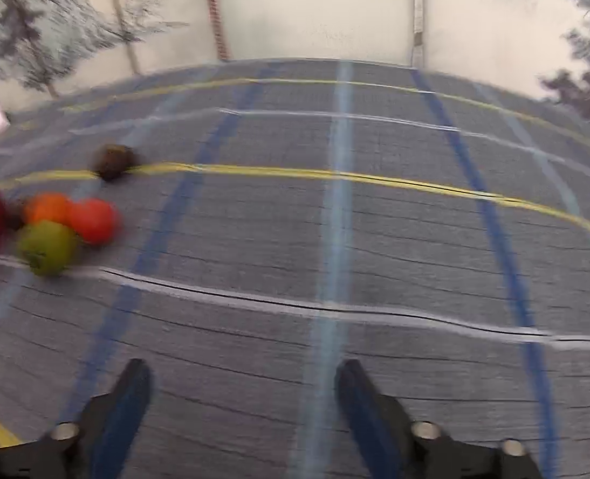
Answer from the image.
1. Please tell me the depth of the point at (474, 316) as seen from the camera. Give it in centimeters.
14.5 centimeters.
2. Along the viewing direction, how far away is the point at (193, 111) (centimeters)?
33.9 centimeters.
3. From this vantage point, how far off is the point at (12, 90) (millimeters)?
1091 millimeters.
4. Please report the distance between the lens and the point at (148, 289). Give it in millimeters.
163 millimeters.
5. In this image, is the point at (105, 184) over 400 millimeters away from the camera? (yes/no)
No.
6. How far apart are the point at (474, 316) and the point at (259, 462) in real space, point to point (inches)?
4.7 inches.
